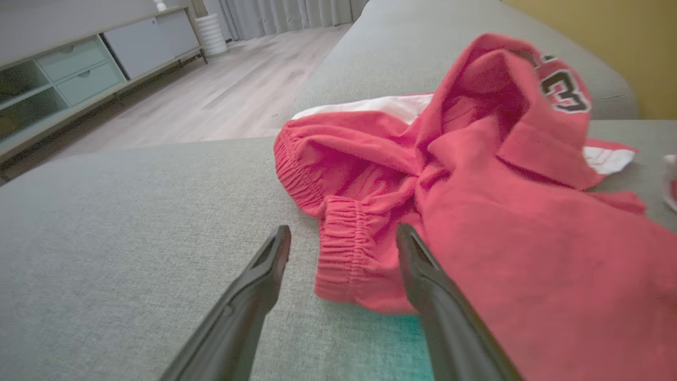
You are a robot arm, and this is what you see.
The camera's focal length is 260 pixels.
> Am I right that point (208, 215) is closer to the camera than point (541, 260), or not?
[A] No
[B] Yes
A
> Am I right that point (204, 283) is closer to the camera than point (57, 264), or not?
[A] Yes
[B] No
A
> Am I right that point (149, 205) is closer to the camera than point (249, 20), or not?
[A] No
[B] Yes
B
> distance from camera to point (128, 135)?
[A] 57.5 in
[B] 40.0 in
A
